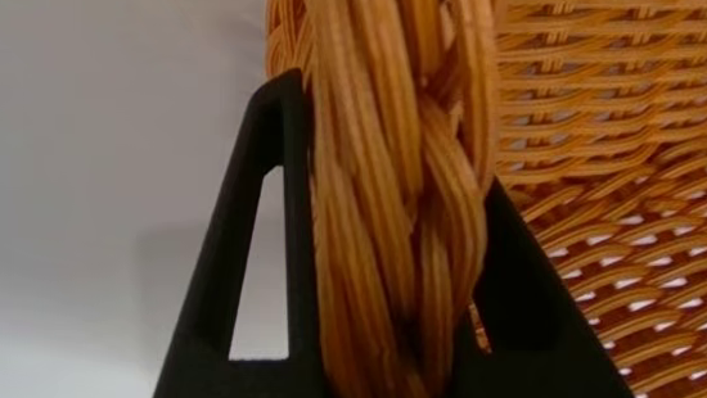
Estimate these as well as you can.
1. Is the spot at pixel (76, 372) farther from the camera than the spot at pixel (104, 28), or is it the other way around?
The spot at pixel (76, 372)
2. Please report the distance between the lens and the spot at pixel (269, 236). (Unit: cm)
About 20.9 cm
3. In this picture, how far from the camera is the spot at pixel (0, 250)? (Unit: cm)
About 17.9 cm
